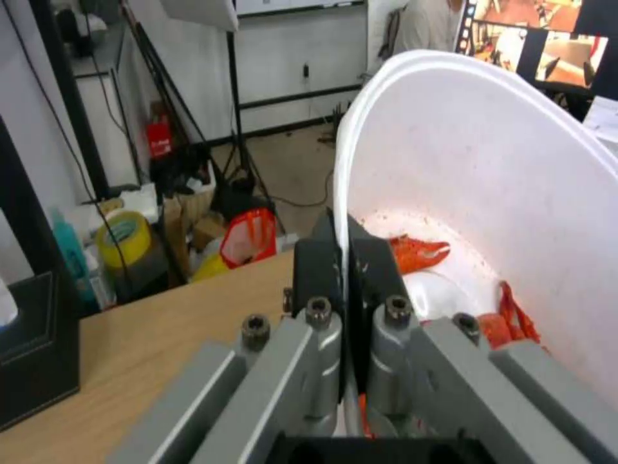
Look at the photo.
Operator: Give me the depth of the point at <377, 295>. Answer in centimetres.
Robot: 9.8cm
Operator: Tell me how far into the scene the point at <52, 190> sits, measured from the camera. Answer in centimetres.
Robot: 96.2cm
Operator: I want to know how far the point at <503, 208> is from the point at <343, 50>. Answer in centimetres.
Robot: 295.7cm
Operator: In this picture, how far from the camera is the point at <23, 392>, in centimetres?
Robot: 41.0cm
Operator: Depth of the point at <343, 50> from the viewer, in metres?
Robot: 2.891m
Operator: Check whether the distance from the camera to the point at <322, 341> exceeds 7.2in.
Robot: No
